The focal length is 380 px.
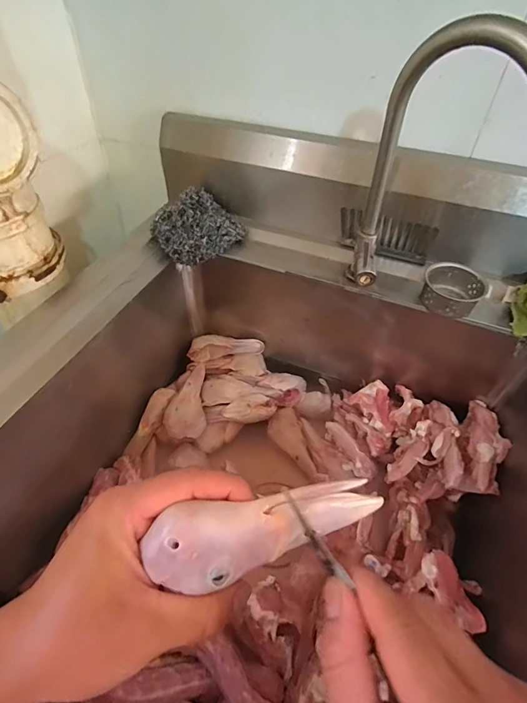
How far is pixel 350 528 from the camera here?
0.512 m

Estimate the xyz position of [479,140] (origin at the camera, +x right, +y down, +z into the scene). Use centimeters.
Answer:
(26.1, -25.4, 46.1)

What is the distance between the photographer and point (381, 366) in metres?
0.636

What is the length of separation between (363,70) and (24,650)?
61.1 cm

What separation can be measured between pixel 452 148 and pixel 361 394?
350 millimetres

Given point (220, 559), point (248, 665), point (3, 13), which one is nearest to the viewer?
point (220, 559)

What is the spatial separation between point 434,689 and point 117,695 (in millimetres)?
364

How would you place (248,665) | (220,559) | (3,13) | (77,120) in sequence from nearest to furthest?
1. (220,559)
2. (248,665)
3. (3,13)
4. (77,120)

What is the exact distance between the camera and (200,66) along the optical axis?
559 millimetres

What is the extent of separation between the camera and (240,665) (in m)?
0.397

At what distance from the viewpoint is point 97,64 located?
597 mm

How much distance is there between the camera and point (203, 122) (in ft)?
1.874

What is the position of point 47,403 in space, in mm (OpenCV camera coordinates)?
(-232, 55, 412)

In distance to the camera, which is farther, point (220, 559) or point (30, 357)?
point (30, 357)

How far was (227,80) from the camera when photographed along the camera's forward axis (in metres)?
0.553

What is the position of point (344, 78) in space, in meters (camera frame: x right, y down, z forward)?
(0.103, -0.345, 0.485)

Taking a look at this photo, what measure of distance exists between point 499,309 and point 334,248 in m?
0.240

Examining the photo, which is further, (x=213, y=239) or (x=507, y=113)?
(x=213, y=239)

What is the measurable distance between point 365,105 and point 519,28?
0.811 ft

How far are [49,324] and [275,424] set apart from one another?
35.6 centimetres

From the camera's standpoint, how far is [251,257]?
575 mm

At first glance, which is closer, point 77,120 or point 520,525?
point 520,525

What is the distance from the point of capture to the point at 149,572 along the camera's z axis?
195 millimetres
